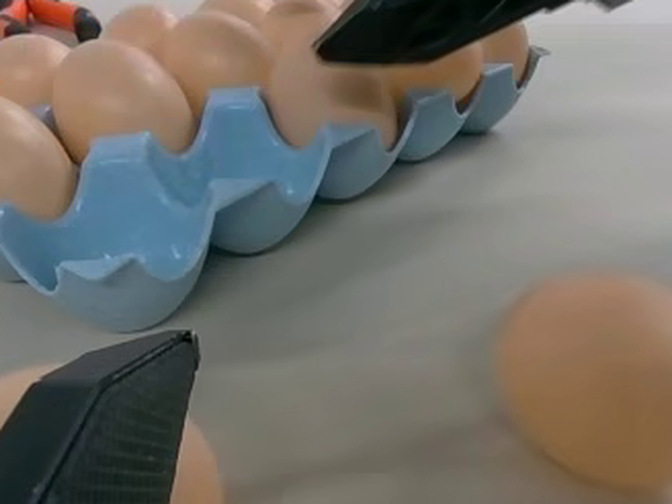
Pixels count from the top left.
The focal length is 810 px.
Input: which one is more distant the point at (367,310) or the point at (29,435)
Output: point at (367,310)
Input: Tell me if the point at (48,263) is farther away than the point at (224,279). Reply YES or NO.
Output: NO
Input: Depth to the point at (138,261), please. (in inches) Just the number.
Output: 7.5
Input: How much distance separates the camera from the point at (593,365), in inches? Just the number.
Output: 5.7
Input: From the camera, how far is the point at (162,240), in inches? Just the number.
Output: 8.9
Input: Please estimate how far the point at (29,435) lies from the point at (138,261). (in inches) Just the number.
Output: 4.7
